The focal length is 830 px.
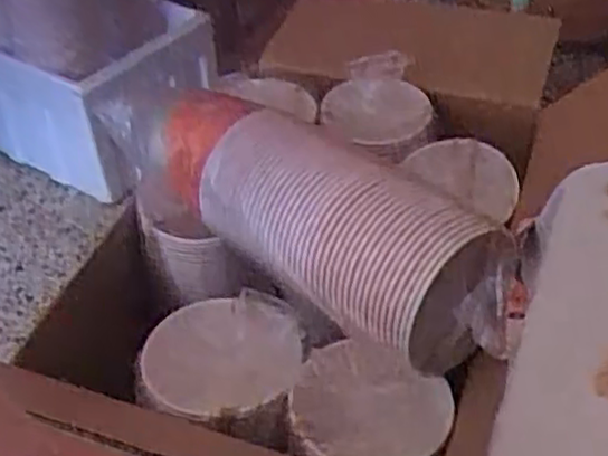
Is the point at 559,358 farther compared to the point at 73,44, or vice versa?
the point at 73,44

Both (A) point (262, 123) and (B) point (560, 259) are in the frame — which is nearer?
(B) point (560, 259)

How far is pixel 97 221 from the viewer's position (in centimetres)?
183.4

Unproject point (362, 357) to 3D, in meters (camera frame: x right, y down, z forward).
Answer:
(0.060, 0.133, 0.848)

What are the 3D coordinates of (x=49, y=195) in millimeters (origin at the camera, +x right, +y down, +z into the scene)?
(-582, -76, 1923)

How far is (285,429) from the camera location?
2.697 ft

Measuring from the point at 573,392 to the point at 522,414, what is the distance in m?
0.032

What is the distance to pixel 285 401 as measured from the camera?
0.826m

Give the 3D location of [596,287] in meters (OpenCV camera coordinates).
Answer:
(0.190, 0.039, 0.530)

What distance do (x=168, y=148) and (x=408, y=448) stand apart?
46.3 cm

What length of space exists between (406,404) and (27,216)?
132.7 cm

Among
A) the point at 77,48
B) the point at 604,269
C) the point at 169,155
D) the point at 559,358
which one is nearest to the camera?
the point at 559,358

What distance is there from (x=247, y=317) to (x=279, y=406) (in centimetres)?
12.9

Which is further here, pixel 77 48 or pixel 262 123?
pixel 77 48

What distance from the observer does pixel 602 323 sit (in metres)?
0.497

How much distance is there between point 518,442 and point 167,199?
2.268ft

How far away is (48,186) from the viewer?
1.927 meters

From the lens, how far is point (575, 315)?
0.513m

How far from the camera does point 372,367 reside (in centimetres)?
84.2

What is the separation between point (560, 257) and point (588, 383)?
122 mm

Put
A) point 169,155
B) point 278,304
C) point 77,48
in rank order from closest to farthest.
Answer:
point 278,304, point 169,155, point 77,48

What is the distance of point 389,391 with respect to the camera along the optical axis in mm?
835

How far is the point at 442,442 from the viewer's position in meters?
0.791
